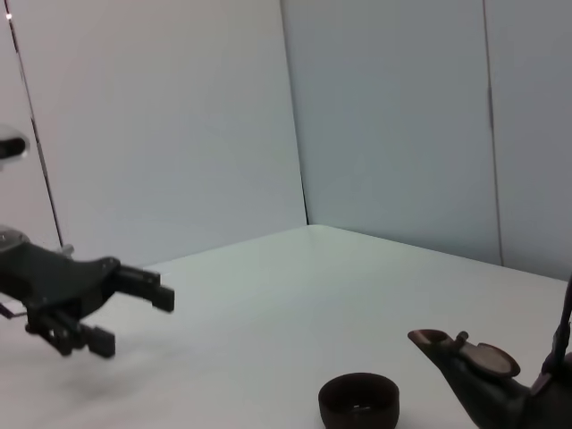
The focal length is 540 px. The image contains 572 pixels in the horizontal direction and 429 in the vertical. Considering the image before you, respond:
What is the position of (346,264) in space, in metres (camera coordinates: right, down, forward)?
(0.071, 0.064, 0.704)

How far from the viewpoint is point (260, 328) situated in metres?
0.53

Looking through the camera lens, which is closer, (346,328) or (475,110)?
(346,328)

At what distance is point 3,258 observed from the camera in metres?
0.42

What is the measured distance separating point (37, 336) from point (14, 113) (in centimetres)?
29.9

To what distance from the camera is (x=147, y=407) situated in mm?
414

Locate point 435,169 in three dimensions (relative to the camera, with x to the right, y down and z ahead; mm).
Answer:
(185, -60, 698)

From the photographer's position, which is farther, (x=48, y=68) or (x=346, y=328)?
(x=48, y=68)

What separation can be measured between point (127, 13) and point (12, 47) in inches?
6.13

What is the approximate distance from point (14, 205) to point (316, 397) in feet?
1.73

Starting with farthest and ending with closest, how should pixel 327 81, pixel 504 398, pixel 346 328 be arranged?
pixel 327 81
pixel 346 328
pixel 504 398

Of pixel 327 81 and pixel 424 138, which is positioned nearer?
pixel 424 138

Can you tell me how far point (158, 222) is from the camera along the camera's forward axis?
82.2 cm

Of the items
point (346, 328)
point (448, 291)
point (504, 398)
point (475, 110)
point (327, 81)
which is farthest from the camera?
point (327, 81)

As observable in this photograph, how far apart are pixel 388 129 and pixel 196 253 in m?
0.35

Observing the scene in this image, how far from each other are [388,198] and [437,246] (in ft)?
0.33

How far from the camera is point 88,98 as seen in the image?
74.7 cm

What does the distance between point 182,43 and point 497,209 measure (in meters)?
0.50

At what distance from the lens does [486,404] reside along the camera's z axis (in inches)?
9.29

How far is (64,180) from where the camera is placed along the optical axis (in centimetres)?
74.7

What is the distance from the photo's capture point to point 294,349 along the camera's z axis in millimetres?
477

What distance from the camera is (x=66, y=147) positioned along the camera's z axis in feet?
2.44

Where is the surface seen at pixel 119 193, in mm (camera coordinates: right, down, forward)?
(-250, -32, 787)
